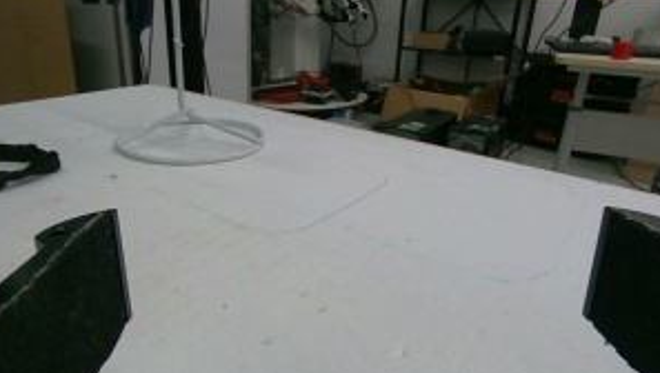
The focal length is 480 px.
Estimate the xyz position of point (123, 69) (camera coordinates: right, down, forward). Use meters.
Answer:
(-0.877, -0.494, 2.019)

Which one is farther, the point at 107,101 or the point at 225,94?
the point at 225,94

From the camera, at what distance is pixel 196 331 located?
0.199 metres

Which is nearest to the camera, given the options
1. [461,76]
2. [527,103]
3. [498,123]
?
[498,123]

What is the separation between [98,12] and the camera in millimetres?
2012

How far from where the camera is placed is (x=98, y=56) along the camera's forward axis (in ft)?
6.837

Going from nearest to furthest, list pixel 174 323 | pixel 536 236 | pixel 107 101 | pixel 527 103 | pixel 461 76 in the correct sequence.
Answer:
pixel 174 323 < pixel 536 236 < pixel 107 101 < pixel 527 103 < pixel 461 76

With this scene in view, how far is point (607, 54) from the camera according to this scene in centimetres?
135.6

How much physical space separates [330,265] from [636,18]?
2987 mm

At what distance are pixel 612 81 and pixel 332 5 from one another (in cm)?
158.1

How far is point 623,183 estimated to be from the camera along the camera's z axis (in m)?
2.312

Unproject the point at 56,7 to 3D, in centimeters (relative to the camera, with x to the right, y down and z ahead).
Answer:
(-100.9, -66.0, 174.9)

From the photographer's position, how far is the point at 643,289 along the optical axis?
0.084m

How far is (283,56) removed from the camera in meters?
3.208

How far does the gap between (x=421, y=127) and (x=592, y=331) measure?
5.061 feet

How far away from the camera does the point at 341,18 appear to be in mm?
3018

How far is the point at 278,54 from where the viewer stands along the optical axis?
3.224m

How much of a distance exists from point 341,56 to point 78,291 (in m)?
3.692

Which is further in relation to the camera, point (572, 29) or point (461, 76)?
point (461, 76)

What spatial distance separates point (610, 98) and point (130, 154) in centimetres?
251.9

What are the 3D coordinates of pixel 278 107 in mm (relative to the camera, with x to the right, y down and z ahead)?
(-319, -483, 2987)

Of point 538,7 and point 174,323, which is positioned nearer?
point 174,323

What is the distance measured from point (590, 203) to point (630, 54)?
113.7 centimetres
